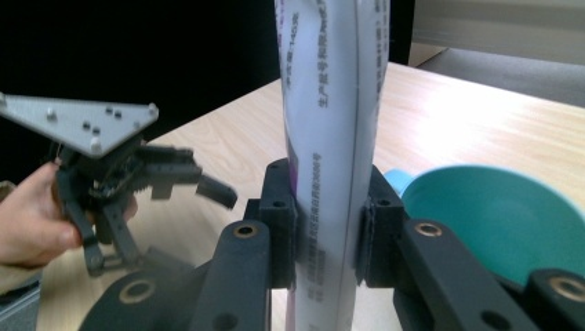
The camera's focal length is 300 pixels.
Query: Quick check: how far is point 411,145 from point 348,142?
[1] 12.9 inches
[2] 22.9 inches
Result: 1
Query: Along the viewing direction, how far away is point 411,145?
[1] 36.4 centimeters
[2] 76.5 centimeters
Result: 1
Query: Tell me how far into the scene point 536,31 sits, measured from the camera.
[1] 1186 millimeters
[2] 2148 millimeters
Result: 1
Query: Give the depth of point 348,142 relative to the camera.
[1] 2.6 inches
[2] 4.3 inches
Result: 1
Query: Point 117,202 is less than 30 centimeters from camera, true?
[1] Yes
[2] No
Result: 1
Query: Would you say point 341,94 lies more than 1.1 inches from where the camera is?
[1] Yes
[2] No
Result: 1
